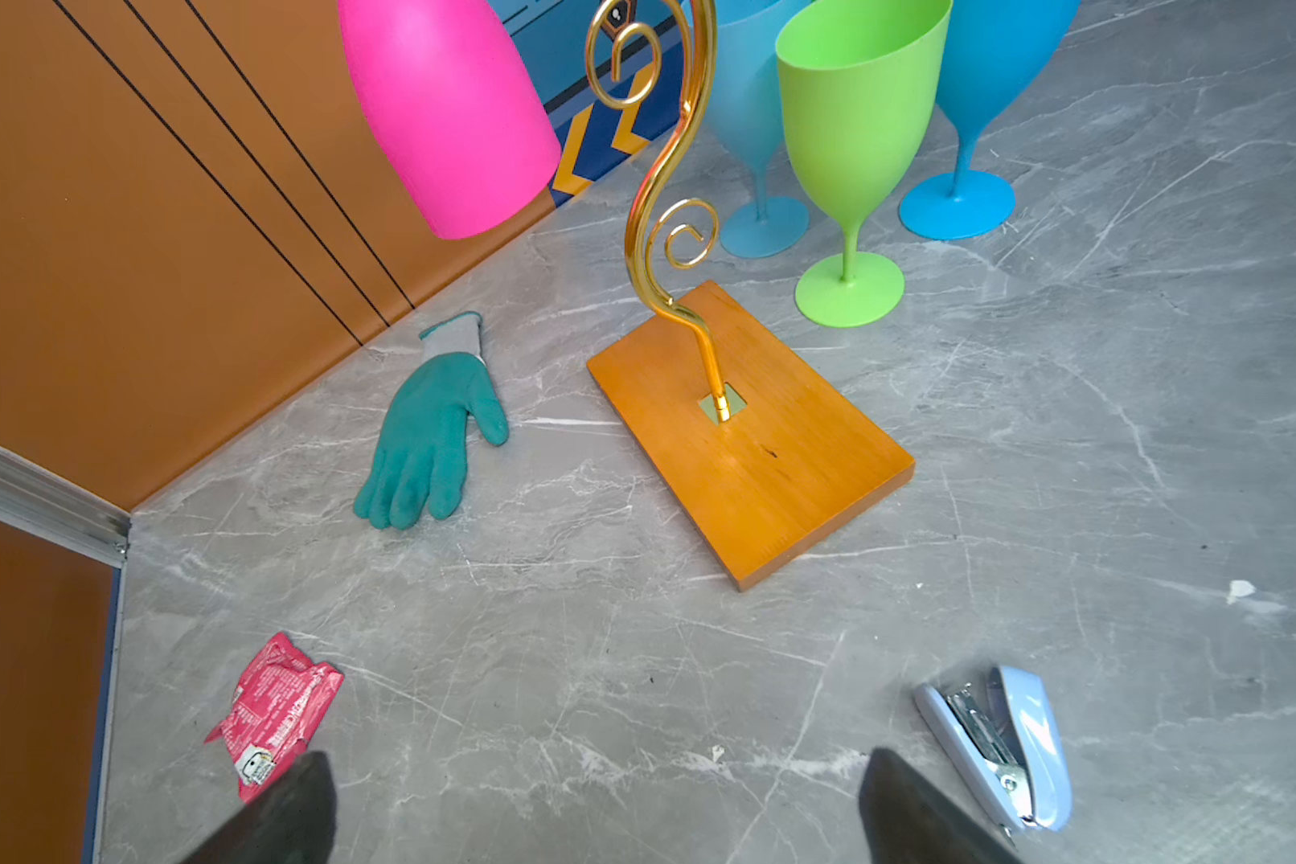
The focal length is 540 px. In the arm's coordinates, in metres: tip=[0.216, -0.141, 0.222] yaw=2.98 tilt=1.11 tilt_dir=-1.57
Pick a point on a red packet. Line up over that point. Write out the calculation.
Red packet: pixel (276, 718)
Where the gripper would land: (734, 847)
Offset right in the picture: about -0.295 m
Offset up in the picture: about 0.077 m
Picture right, in the arm's axes = (cos(yaw), sin(yaw)) = (cos(2.98), sin(2.98)) = (-0.987, 0.161)
Picture up, in the arm's axes = (-sin(yaw), cos(yaw)) = (-0.161, -0.987)
Move = offset right * picture right + offset up * picture up = -0.295 * (-0.987, 0.161) + 0.077 * (-0.161, -0.987) = (0.279, -0.123) m
New position = tip + move = (0.216, -0.141) + (0.279, -0.123) = (0.495, -0.264) m
Distance to move = sqrt(0.279^2 + (-0.123)^2) = 0.305 m
Lined up before moving (within 0.02 m)? 0.305 >= 0.02, so no
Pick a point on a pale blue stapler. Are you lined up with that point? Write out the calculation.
Pale blue stapler: pixel (1002, 752)
Where the gripper would land: (734, 847)
Offset right in the picture: about 0.119 m
Offset up in the picture: about 0.028 m
Picture right, in the arm's axes = (cos(yaw), sin(yaw)) = (cos(2.98), sin(2.98)) = (-0.987, 0.161)
Picture up, in the arm's axes = (-sin(yaw), cos(yaw)) = (-0.161, -0.987)
Move = offset right * picture right + offset up * picture up = 0.119 * (-0.987, 0.161) + 0.028 * (-0.161, -0.987) = (-0.122, -0.008) m
New position = tip + move = (0.216, -0.141) + (-0.122, -0.008) = (0.094, -0.149) m
Distance to move = sqrt((-0.122)^2 + (-0.008)^2) = 0.122 m
Lined up (within 0.02 m)? 0.122 >= 0.02, so no
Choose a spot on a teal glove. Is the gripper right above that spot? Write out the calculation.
Teal glove: pixel (432, 433)
Where the gripper would land: (734, 847)
Offset right in the picture: about -0.206 m
Offset up in the picture: about 0.278 m
Picture right, in the arm's axes = (cos(yaw), sin(yaw)) = (cos(2.98), sin(2.98)) = (-0.987, 0.161)
Picture up, in the arm's axes = (-sin(yaw), cos(yaw)) = (-0.161, -0.987)
Move = offset right * picture right + offset up * picture up = -0.206 * (-0.987, 0.161) + 0.278 * (-0.161, -0.987) = (0.159, -0.308) m
New position = tip + move = (0.216, -0.141) + (0.159, -0.308) = (0.375, -0.449) m
Distance to move = sqrt(0.159^2 + (-0.308)^2) = 0.347 m
Lined up (within 0.02 m)? 0.347 >= 0.02, so no
